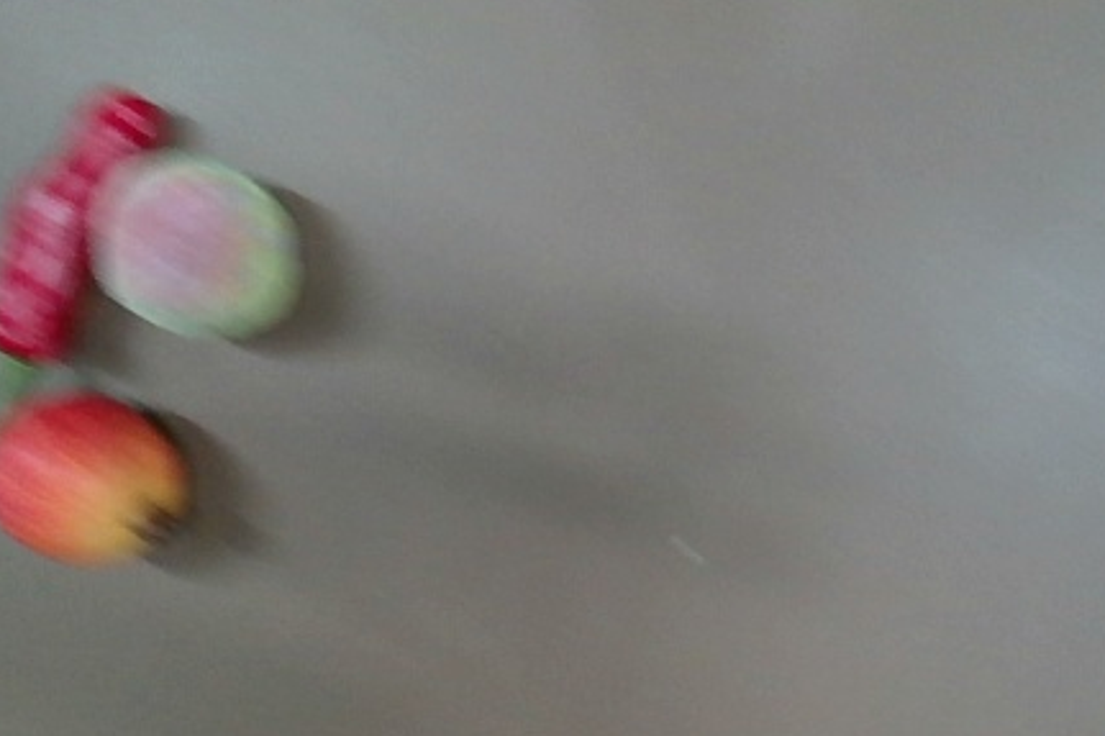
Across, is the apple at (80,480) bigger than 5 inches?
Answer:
No
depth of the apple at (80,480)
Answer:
43.1 centimetres
